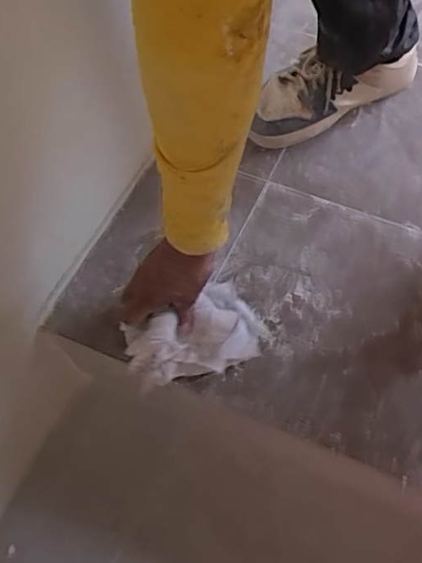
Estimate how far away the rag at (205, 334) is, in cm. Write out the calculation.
Opposite edges: (128, 369), (251, 309)
Actual size ≈ 15.6 cm
Apparent size = sqrt((251 - 128)^2 + (369 - 309)^2) = 137 px
Focal length ≈ 530 px
Depth = focal length * actual size / apparent size = 530 * 15.6 / 137 = 60.4 cm
